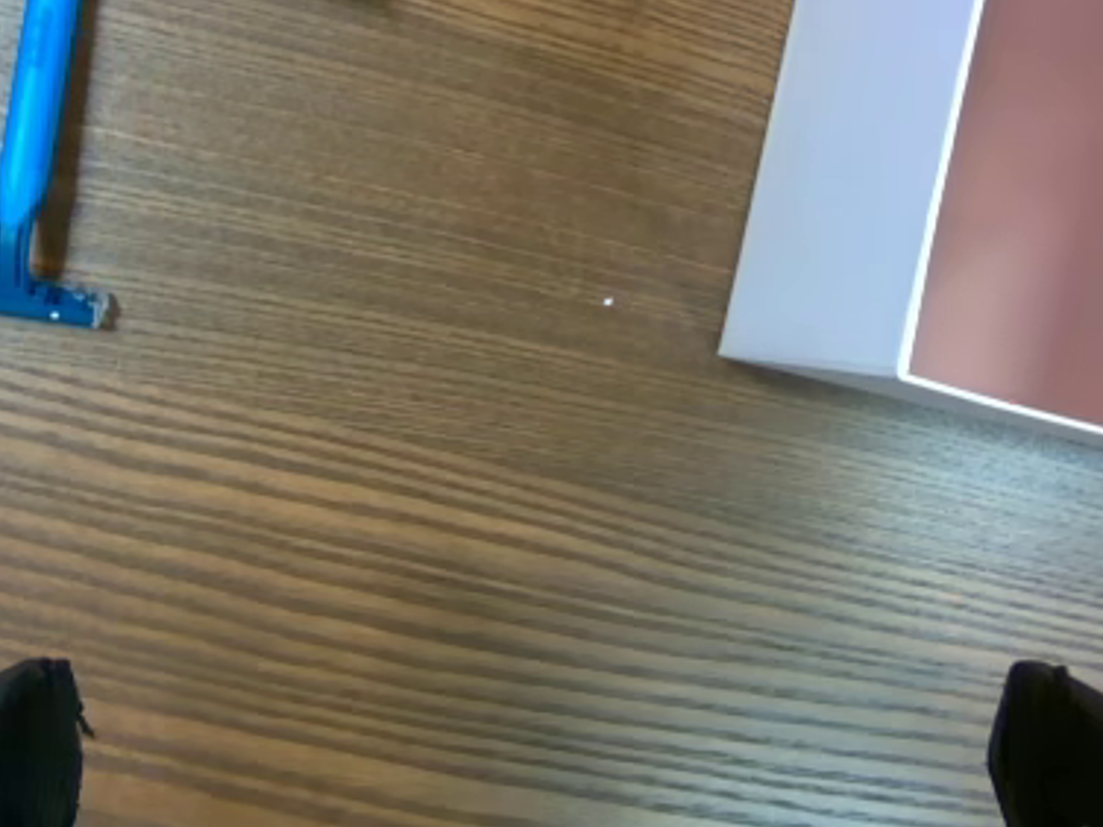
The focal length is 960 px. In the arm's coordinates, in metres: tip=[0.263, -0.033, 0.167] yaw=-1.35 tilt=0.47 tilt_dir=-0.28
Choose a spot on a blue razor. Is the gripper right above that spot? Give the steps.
Blue razor: at (1, 291)
Spot straight below the gripper: (385, 457)
Error right in the image ≈ -0.096 m
Error up in the image ≈ 0.045 m
Image right, in the arm's axes = (cos(yaw), sin(yaw)) = (cos(-1.35), sin(-1.35)) = (0.219, -0.976)
Image up, in the arm's axes = (-sin(yaw), cos(yaw)) = (0.976, 0.219)
Move = error right · image right + error up · image up = -0.096 · (0.219, -0.976) + 0.045 · (0.976, 0.219) = (0.023, 0.104) m
Target = tip + move = (0.263, -0.033) + (0.023, 0.104) = (0.286, 0.071) m
Distance to move = √(0.023² + 0.104²) = 0.107 m
Lined up (within 0.02 m)? 0.107 ≥ 0.02, so no
